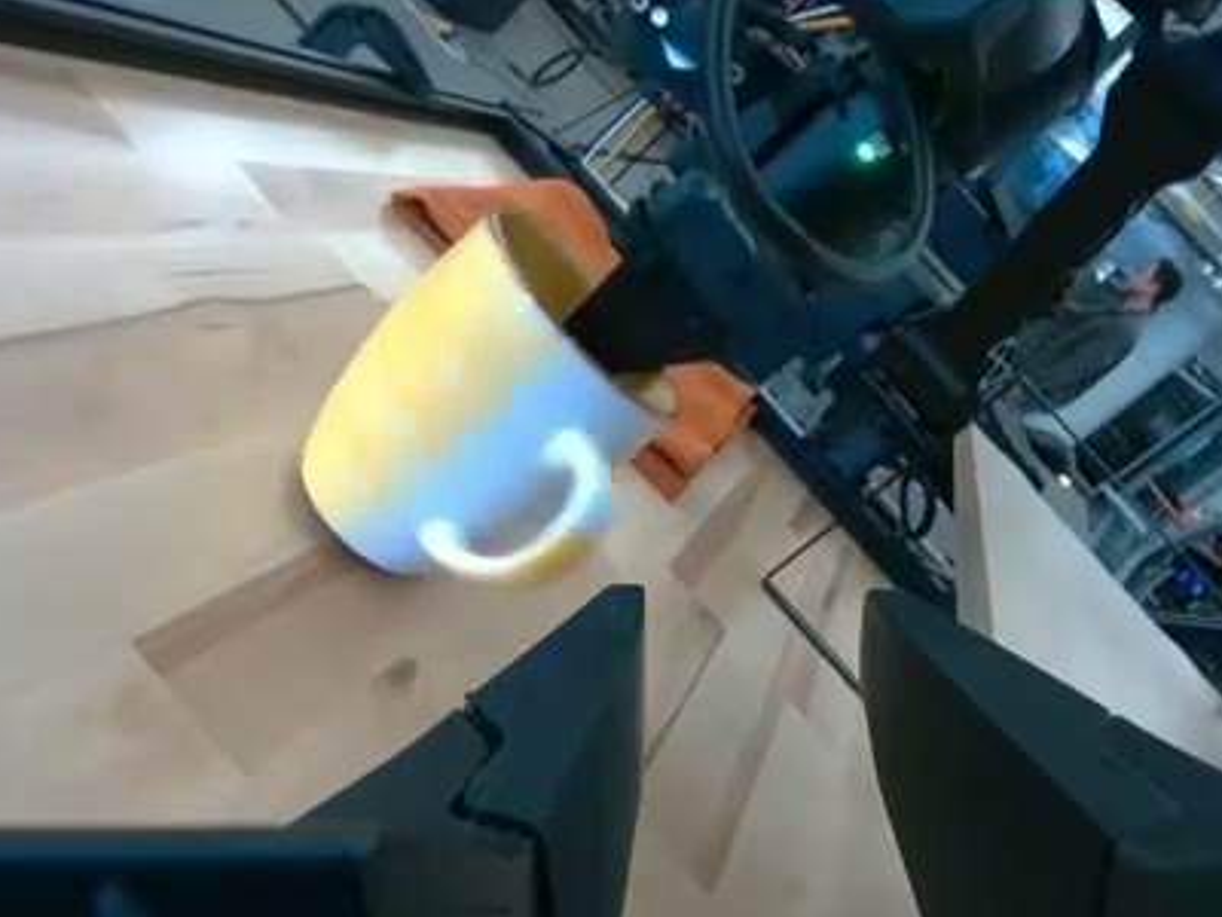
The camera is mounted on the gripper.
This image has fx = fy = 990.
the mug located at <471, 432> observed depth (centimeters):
28.9
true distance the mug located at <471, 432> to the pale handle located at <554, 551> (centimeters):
4.6
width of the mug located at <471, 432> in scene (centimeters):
9.3
